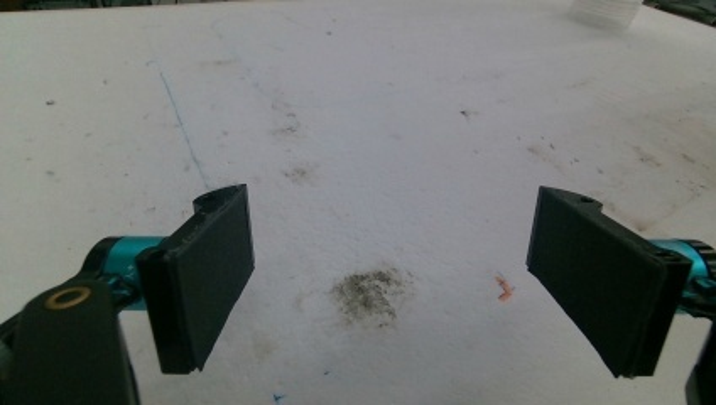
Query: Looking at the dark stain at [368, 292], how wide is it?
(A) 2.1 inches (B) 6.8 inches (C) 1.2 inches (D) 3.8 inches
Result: C
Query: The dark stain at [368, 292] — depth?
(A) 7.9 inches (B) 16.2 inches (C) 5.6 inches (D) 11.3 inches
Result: C
